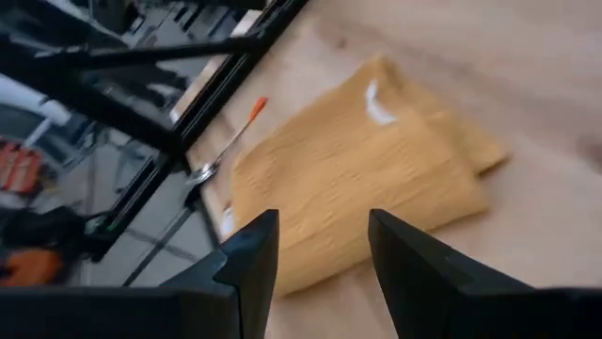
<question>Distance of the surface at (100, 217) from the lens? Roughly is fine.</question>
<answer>The camera sees the surface at (100, 217) at a depth of 0.57 meters.</answer>
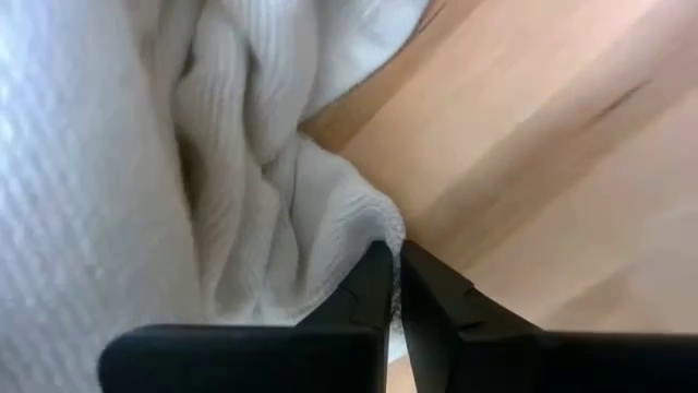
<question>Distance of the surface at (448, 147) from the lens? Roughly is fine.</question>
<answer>The camera sees the surface at (448, 147) at a depth of 0.10 meters.</answer>
